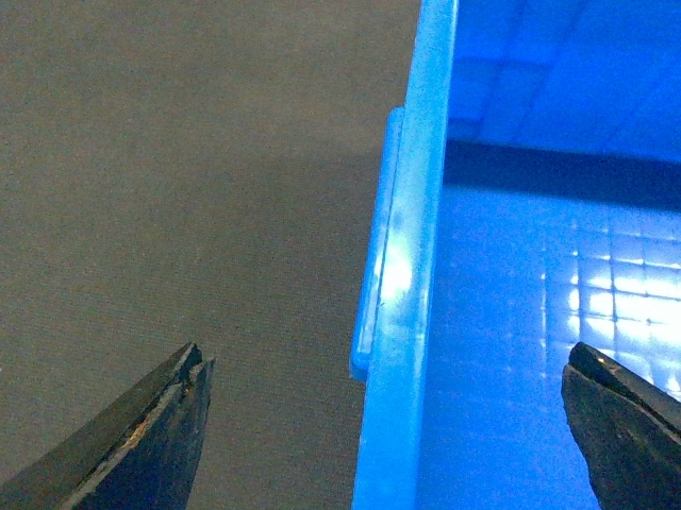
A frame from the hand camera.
Please tell me whether the surface at <146, 435> or the surface at <632, 269> is farther from the camera.

surface at <632, 269>

distance from the surface at <632, 269> to the grid floor @ <531, 341>? Use inches. Roughly is fine. Leave out the unit.

4

In this picture, how far from the camera is the grid floor @ <531, 341>? Use inches. Roughly is fine. Leave out the unit.

11

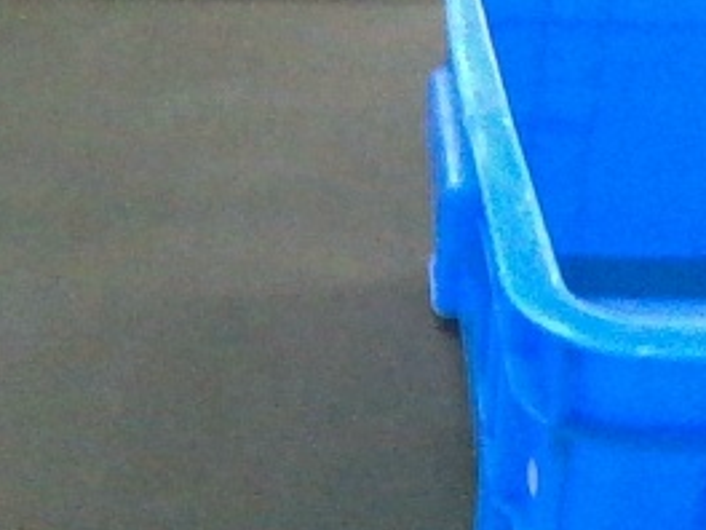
Please tell me whether the surface at <44, 418> or the surface at <354, 196> is farther from the camera.

surface at <354, 196>

distance from the surface at <549, 397> to the surface at <44, 418>? Use inches. Roughly is fine. Leave out the unit.

11

In this picture, how far from the camera is the surface at <169, 30>? Use inches. Roughly is fine. Leave out the unit.

38

